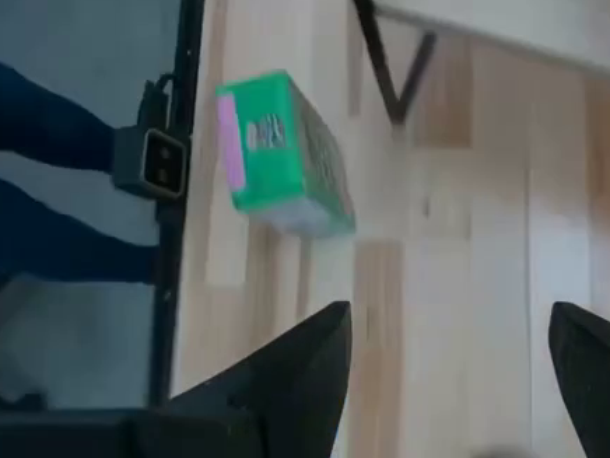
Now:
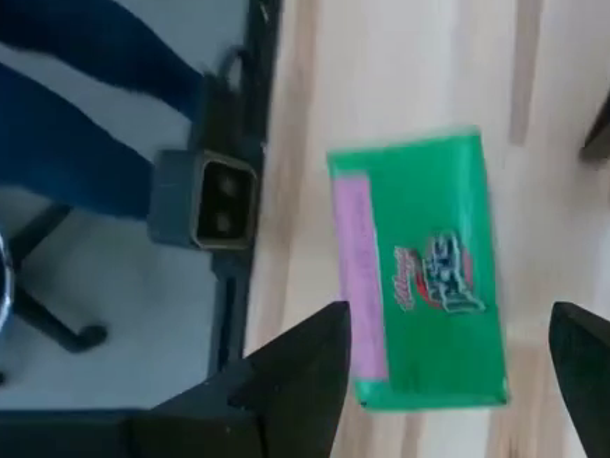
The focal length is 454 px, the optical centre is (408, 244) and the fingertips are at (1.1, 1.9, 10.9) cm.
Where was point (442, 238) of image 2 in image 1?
[268, 116]
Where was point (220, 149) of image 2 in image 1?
[160, 128]
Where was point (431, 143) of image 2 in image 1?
[264, 78]
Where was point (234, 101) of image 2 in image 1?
[168, 100]
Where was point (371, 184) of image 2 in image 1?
[236, 99]
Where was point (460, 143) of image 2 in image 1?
[278, 79]
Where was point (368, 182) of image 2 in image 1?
[234, 98]
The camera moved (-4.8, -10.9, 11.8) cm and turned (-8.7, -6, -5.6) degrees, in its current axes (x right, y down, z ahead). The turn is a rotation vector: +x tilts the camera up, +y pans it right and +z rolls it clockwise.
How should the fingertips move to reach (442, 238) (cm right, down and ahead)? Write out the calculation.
In image 1: (268, 116)
Lens distortion: small
Corrected for the turn = (268, 116) rotated by (8.7, 6, 5.6) degrees = (329, 31)
Parallax in y = 31 - 238 = -207 px
Pixels from centre = 31 - 244 = -213 px
Depth = (focal length * move down - pixels from centre * move ahead) / parallax = (454 * (-10.9) - (-213) * 11.8) / (-207) = (-4948.6 - (-2513.4)) / (-207) = -2435.2 / (-207) = 11.8 cm
Right of the camera = (x - centre x) * depth / focal length = (442 - 408) * 11.8 / 454 = 0.9 cm
Down from the camera = (y - centre y) * depth / focal length = (238 - 244) * 11.8 / 454 = -0.2 cm
From the fingertips = (right, down, depth) - fingertips = (0.9, -0.2, 11.8) - (1.1, 1.9, 10.9) = (-0.2, -2.1, 0.9) cm
Between the fingers? no
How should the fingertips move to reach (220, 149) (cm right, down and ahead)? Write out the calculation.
In image 1: (160, 128)
Lens distortion: small
Corrected for the turn = (160, 128) rotated by (8.7, 6, 5.6) degrees = (223, 37)
Parallax in y = 37 - 149 = -112 px
Pixels from centre = 37 - 244 = -207 px
Depth = (focal length * move down - pixels from centre * move ahead) / parallax = (454 * (-10.9) - (-207) * 11.8) / (-112) = (-4948.6 - (-2442.6)) / (-112) = -2506 / (-112) = 22.4 cm
Right of the camera = (x - centre x) * depth / focal length = (220 - 408) * 22.4 / 454 = -9.3 cm
Down from the camera = (y - centre y) * depth / focal length = (149 - 244) * 22.4 / 454 = -4.7 cm
From the fingertips = (right, down, depth) - fingertips = (-9.3, -4.7, 22.4) - (1.1, 1.9, 10.9) = (-10.4, -6.6, 11.5) cm
Between the fingers? no
